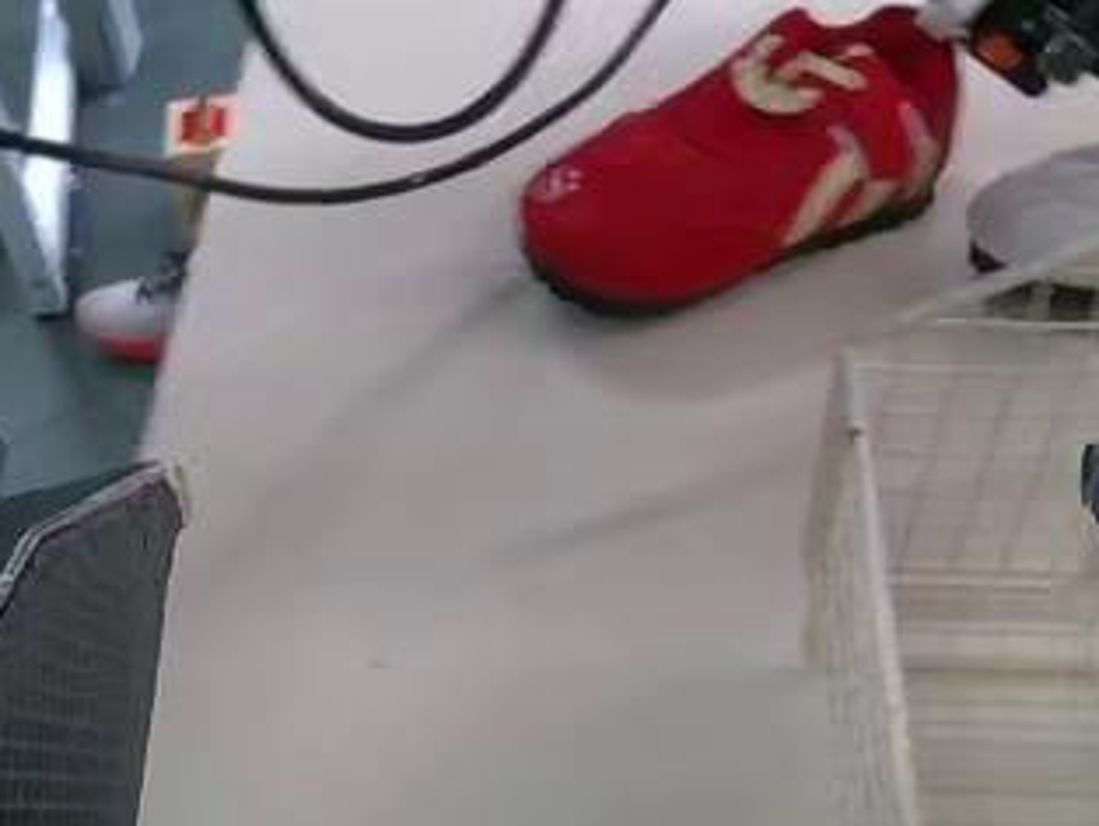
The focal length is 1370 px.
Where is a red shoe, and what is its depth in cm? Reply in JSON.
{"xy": [806, 145], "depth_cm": 41.9}
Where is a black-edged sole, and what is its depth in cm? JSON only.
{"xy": [572, 295], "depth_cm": 42.8}
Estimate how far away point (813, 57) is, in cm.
42.0
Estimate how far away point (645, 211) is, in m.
0.42
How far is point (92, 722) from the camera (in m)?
0.08
